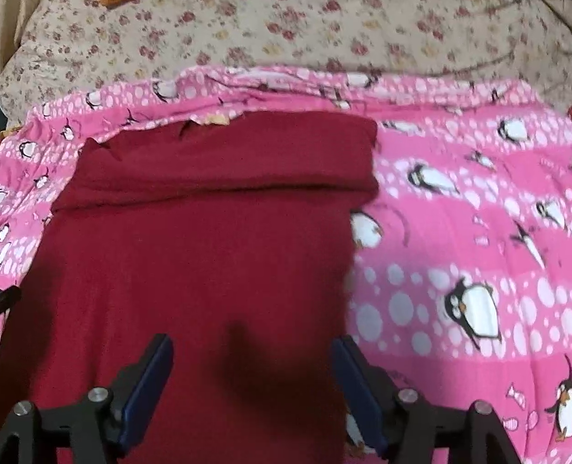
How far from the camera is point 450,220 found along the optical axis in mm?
210

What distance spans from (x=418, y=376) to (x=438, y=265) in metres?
0.082

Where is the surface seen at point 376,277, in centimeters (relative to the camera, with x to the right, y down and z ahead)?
(6.4, 3.0, 18.7)

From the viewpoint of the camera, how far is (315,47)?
376mm

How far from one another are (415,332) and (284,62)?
0.405 m

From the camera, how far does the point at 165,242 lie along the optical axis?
0.223 metres

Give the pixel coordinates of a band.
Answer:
(226, 159)

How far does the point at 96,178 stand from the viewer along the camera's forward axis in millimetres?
276

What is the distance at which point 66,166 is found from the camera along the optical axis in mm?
413

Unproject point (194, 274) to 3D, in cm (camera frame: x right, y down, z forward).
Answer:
(-6.8, 3.1, 20.0)

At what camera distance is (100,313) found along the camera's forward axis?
18.4cm

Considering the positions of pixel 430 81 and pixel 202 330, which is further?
pixel 430 81

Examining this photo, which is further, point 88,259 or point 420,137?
point 420,137

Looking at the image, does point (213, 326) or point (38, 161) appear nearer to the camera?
point (213, 326)

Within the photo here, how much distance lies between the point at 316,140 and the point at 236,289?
0.160 metres

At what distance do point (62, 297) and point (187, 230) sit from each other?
14.1 cm

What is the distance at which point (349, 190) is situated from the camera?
224mm

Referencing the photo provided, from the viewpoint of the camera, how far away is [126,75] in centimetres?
43.3
